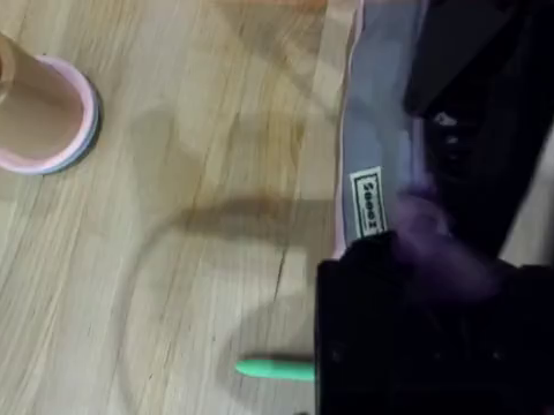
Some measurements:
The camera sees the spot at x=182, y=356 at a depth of 26.9 cm.
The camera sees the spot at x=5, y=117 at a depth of 23.7 cm.
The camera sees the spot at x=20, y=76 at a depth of 23.6 cm.
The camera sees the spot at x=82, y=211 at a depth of 29.1 cm.
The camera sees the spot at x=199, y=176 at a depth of 28.7 cm.
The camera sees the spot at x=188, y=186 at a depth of 28.6 cm.
